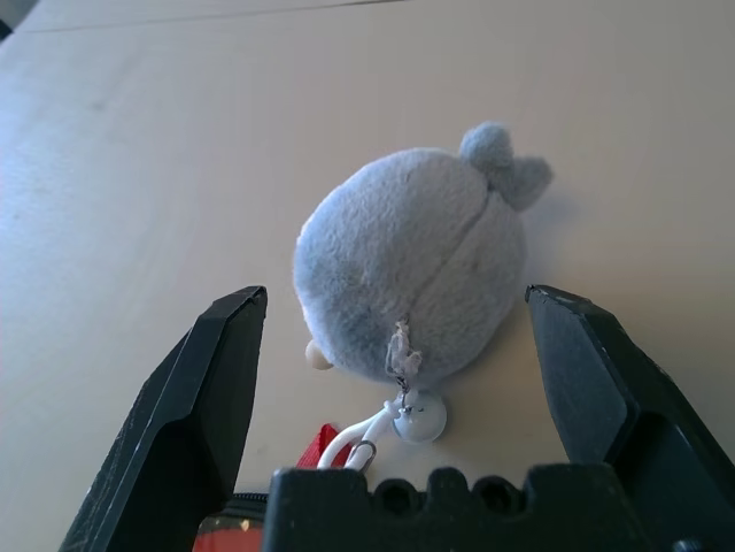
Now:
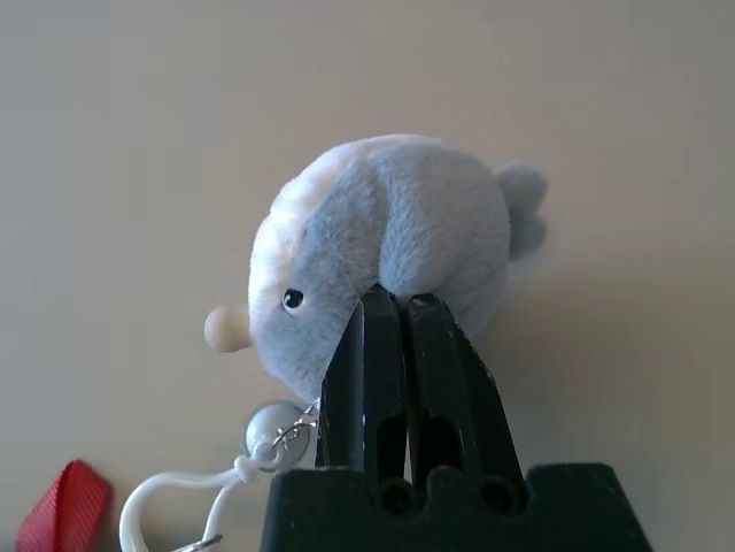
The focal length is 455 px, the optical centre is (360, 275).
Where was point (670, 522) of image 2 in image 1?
out of view
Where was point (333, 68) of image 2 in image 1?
[658, 68]
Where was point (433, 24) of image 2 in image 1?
out of view
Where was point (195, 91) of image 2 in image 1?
[500, 88]
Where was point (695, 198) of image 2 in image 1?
out of view
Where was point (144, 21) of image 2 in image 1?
[448, 22]
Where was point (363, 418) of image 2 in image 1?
on the gripper
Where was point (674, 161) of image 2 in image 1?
out of view
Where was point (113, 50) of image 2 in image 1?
[419, 49]
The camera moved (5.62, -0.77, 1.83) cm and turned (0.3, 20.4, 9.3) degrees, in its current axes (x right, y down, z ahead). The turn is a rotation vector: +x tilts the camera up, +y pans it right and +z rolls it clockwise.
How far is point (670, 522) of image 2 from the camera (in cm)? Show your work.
Same point in image 1: out of view, so can't triangulate
Estimated depth ≈ 12.9 cm
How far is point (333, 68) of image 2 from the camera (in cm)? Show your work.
Same point in image 1: (658, 68)
Lens distortion: small
Without the rotation = (658, 68) rotated by (-0.3, -20.4, -9.3) degrees = (433, 71)
Parallax in x = 433 − 333 = 100 px
Pixels from centre = 433 − 360 = 73 px
Depth = (focal length × move right − pixels from centre × move ahead) ÷ parallax = (455 × 5.62 − 73 × 1.83) ÷ 100 = (2557.1 − 133.59) ÷ 100 = 2423.51 ÷ 100 = 24.2 cm
